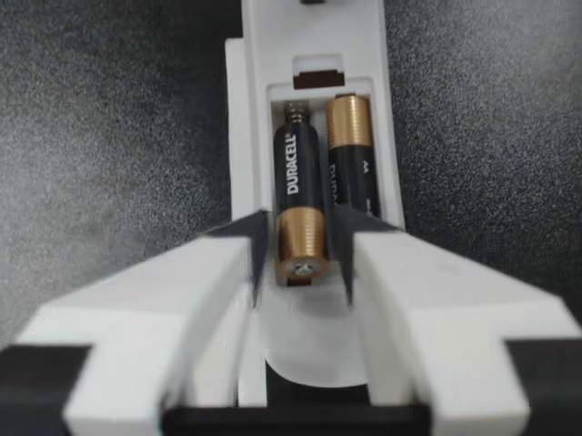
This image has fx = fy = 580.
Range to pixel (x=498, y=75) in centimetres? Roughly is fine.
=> 20
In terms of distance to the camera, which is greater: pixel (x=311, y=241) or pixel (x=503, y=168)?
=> pixel (x=503, y=168)
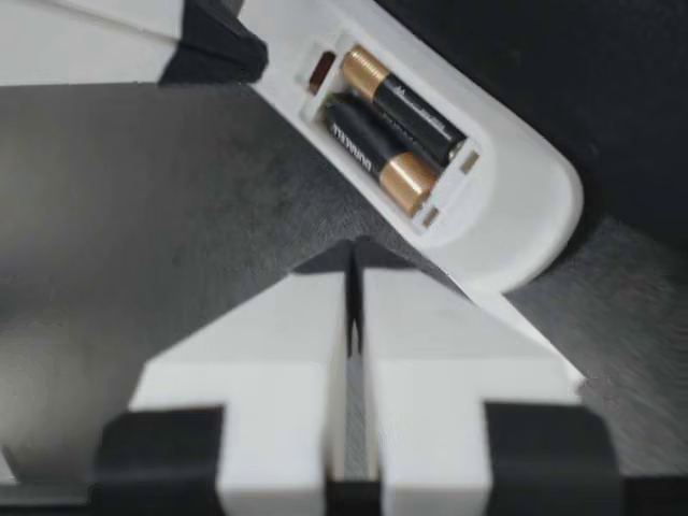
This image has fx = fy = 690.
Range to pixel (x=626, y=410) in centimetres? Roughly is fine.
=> 19
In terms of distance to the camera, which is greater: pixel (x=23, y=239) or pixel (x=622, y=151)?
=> pixel (x=23, y=239)
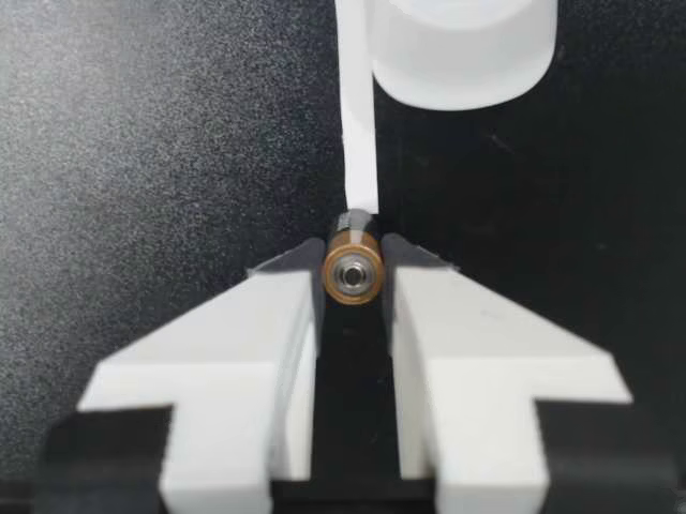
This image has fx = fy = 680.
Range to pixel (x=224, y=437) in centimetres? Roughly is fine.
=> 6
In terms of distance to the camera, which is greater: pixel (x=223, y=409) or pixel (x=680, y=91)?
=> pixel (x=680, y=91)
